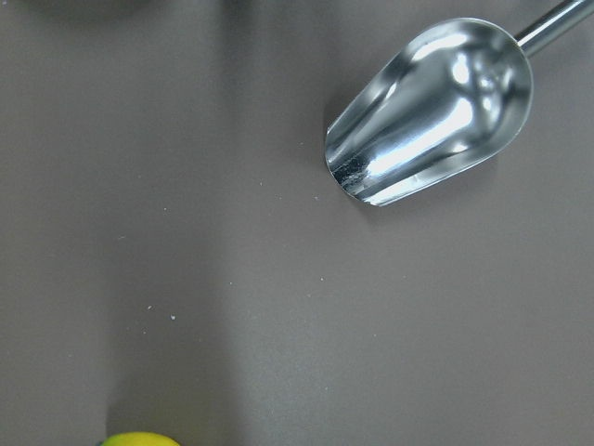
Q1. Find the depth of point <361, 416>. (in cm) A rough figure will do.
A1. 35 cm

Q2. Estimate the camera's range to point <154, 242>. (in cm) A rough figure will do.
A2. 33 cm

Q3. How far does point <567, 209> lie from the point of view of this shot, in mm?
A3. 345 mm

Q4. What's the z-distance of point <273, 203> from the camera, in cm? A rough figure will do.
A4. 33 cm

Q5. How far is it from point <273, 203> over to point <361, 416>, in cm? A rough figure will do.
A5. 19 cm

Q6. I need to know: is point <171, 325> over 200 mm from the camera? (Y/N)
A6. Y

